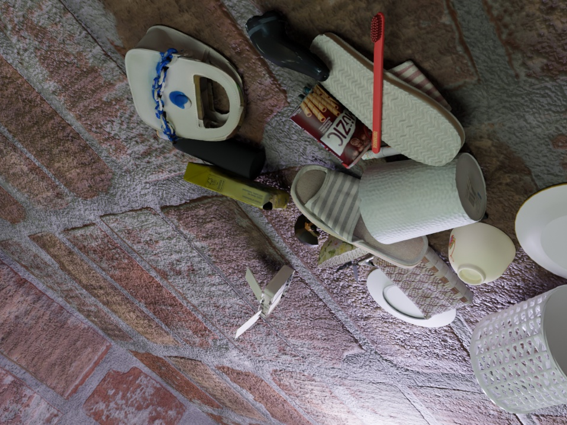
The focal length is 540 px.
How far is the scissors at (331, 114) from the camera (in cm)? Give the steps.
Opposite edges: (300, 95), (367, 150)
Actual span across the line of sight ≈ 14.1 cm
Apparent span = √((367 − 300)² + (150 − 95)²) = 87 px
Depth = focal length × actual span / apparent span = 540 × 14.1 / 87 = 87.5 cm
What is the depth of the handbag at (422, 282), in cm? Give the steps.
Opposite edges: (374, 256), (471, 303)
Actual span across the line of sight ≈ 21.3 cm
Apparent span = √((471 − 374)² + (303 − 256)²) = 108 px
Depth = focal length × actual span / apparent span = 540 × 21.3 / 108 = 106.5 cm
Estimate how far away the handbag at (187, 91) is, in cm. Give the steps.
Opposite edges: (129, 84), (243, 84)
Actual span across the line of sight ≈ 19.7 cm
Apparent span = 243 − 129 = 114 px
Depth = focal length × actual span / apparent span = 540 × 19.7 / 114 = 93.3 cm
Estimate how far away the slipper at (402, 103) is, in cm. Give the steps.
Opposite edges: (310, 47), (461, 147)
Actual span across the line of sight ≈ 25.9 cm
Apparent span = √((461 − 310)² + (147 − 47)²) = 181 px
Depth = focal length × actual span / apparent span = 540 × 25.9 / 181 = 77.3 cm
